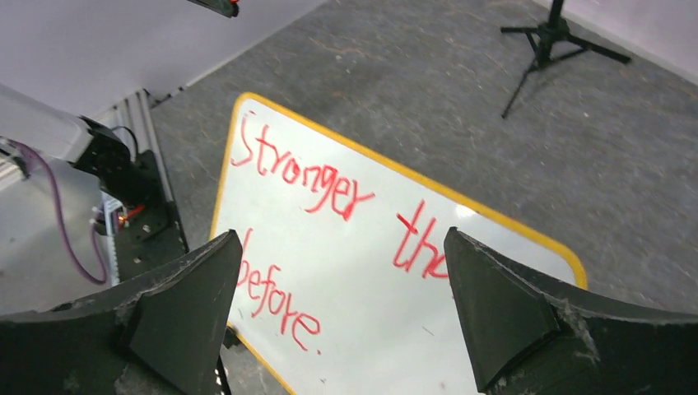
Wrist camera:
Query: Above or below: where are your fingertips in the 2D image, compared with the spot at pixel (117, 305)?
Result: above
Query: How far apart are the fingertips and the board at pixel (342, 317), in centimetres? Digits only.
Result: 19.6
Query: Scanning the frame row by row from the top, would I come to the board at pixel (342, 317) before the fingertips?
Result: no
